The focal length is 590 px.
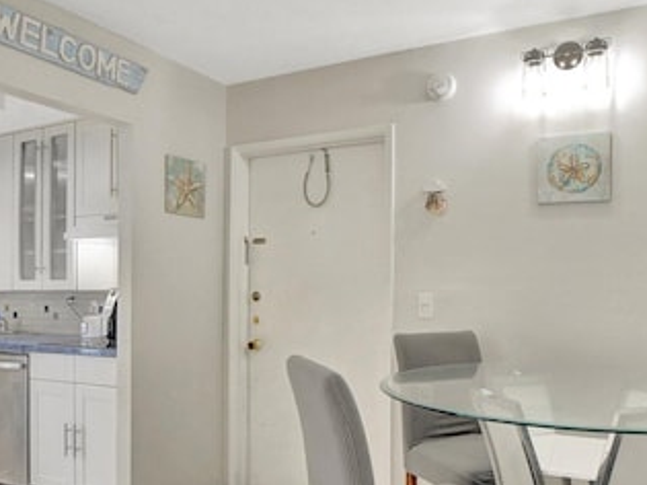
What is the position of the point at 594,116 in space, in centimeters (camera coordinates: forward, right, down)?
(264, 118, -54)

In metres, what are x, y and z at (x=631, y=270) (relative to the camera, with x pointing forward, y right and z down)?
(2.51, 1.31, 0.13)

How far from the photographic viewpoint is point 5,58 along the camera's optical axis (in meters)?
2.36

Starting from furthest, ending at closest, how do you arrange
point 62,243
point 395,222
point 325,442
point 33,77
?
point 62,243
point 395,222
point 33,77
point 325,442

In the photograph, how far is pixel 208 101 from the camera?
3455 mm

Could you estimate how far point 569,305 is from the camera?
8.53 ft

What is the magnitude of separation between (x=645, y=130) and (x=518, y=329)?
3.26ft

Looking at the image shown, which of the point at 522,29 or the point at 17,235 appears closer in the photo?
the point at 522,29

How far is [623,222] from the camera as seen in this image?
2547 mm

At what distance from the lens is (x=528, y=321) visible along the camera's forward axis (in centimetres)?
266

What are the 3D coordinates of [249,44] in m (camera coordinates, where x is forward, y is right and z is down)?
(3.01, -0.36, -0.96)

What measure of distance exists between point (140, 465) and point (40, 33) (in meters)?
1.98

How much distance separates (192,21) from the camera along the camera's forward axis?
9.08 ft

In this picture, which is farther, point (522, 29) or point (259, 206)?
point (259, 206)

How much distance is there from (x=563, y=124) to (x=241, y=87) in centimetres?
181

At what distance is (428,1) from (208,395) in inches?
90.1

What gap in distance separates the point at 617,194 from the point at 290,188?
168 centimetres

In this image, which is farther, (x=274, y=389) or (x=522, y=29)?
(x=274, y=389)

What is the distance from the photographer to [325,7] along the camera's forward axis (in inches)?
104

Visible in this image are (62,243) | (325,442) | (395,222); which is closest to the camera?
(325,442)

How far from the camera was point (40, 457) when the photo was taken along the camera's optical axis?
3262 mm

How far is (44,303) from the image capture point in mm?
4432

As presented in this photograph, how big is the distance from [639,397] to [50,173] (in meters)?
3.67
